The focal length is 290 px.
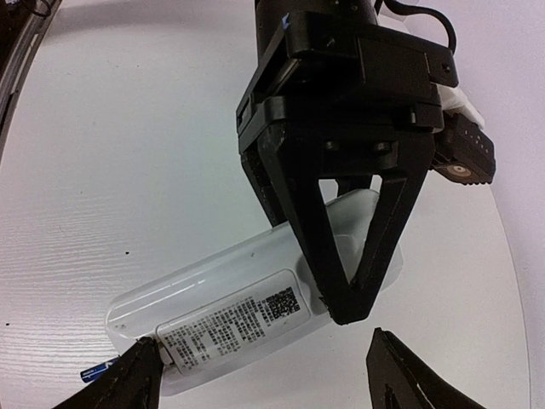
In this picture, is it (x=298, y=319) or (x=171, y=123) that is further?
(x=171, y=123)

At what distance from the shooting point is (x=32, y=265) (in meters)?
0.199

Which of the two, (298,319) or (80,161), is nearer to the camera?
(298,319)

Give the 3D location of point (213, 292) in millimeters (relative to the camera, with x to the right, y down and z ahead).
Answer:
(-20, 32, 103)

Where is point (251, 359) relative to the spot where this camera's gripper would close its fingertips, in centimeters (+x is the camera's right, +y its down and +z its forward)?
(-0.5, 1.0, 1.4)

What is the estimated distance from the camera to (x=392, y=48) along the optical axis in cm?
7.3

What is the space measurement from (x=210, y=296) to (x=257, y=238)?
0.098ft

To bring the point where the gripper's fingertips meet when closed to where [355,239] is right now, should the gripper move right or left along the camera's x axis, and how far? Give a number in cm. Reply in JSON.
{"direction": "right", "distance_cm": 3.7}

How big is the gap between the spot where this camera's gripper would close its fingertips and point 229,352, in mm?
16

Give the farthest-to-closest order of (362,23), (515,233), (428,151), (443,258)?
(515,233)
(443,258)
(428,151)
(362,23)

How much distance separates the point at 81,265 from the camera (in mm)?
214

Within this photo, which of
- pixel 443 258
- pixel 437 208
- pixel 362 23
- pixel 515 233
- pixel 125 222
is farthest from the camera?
pixel 515 233

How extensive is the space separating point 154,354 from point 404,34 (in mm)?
134

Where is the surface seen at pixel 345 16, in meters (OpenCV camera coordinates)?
(0.031, -0.073, 0.095)

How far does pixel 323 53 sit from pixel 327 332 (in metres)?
0.245

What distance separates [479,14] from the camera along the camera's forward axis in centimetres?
39.4

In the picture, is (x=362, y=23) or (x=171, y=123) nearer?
(x=362, y=23)

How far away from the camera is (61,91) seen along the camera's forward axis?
0.870ft

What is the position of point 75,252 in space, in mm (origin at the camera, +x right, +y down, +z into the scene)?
(-166, 41, 215)

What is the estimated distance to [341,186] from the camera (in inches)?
5.73

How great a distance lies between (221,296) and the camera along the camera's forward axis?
4.07 inches

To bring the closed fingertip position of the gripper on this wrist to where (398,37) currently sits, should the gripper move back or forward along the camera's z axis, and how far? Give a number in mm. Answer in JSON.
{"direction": "back", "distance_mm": 20}

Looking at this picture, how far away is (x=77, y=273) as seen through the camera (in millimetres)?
210

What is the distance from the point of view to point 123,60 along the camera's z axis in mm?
304

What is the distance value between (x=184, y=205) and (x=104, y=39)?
0.883ft

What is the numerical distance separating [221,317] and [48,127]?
0.949 feet

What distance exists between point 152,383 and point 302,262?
0.071m
